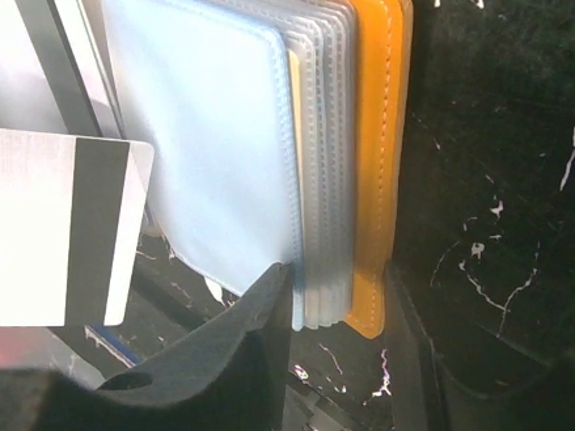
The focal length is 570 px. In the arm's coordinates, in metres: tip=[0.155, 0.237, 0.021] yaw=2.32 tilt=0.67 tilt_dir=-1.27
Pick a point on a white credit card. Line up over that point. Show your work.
White credit card: pixel (34, 193)
Spot straight below the gripper: (339, 272)
Offset right in the picture ~ -0.078 m
Offset up in the picture ~ 0.013 m
Picture right, in the arm's axes = (cos(yaw), sin(yaw)) = (cos(2.32), sin(2.32)) = (-0.681, 0.732)
Picture up, in the arm's axes = (-sin(yaw), cos(yaw)) = (-0.732, -0.681)
Move = offset right * picture right + offset up * picture up = -0.078 * (-0.681, 0.732) + 0.013 * (-0.732, -0.681) = (0.044, -0.066) m
Goal = tip + move = (0.155, 0.237) + (0.044, -0.066) = (0.199, 0.171) m
Distance to move = sqrt(0.044**2 + (-0.066)**2) = 0.079 m
Already lined up (within 0.02 m)? 0.079 >= 0.02, so no
